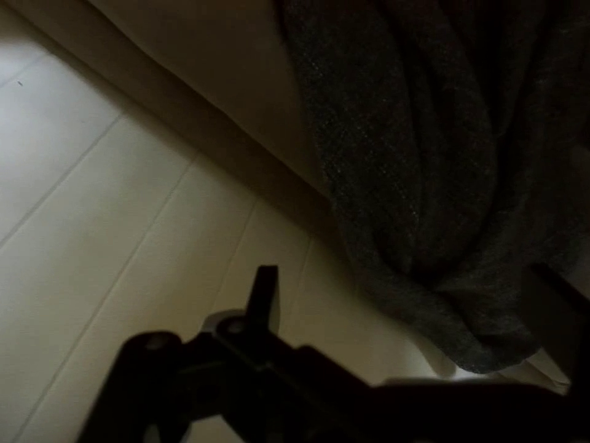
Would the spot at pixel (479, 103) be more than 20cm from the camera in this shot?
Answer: yes
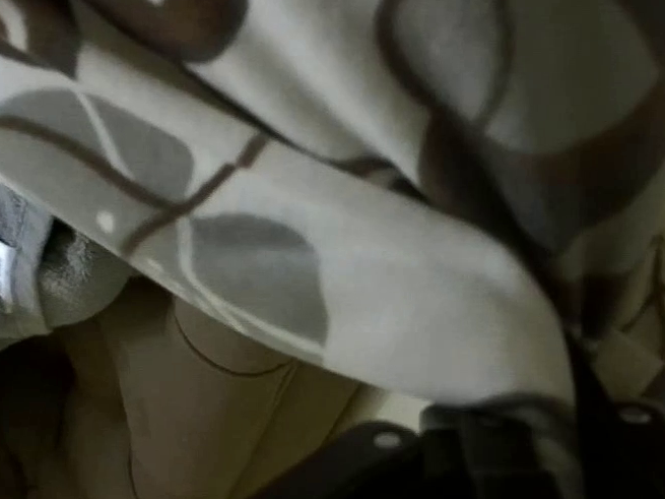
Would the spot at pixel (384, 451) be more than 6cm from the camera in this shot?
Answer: yes
